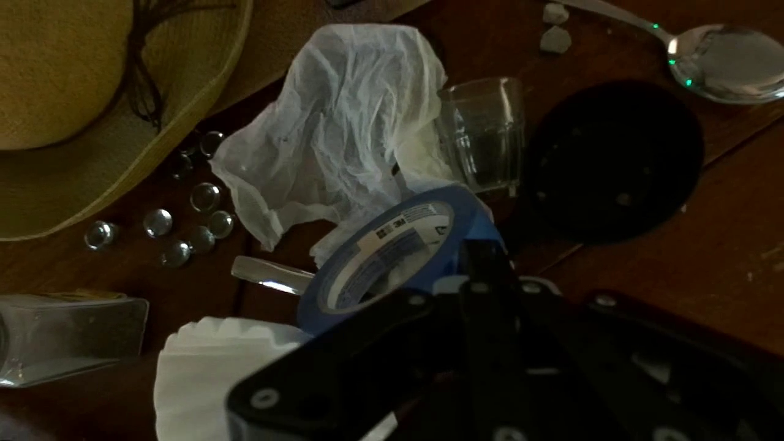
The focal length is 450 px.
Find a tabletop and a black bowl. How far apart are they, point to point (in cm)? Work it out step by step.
Tabletop: at (735, 269), depth ~ 24.8 cm
Black bowl: at (615, 165), depth ~ 25.8 cm
Offset across the image ~ 8.5 cm
Depth offset = 25.8 - 24.8 = 1.0 cm
Straight-line distance = sqrt(offset across the image**2 + depth offset**2) = sqrt(8.5**2 + 1.0**2) = 8.6 cm
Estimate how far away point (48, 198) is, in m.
0.31
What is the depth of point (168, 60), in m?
0.30
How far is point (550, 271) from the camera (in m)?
0.27
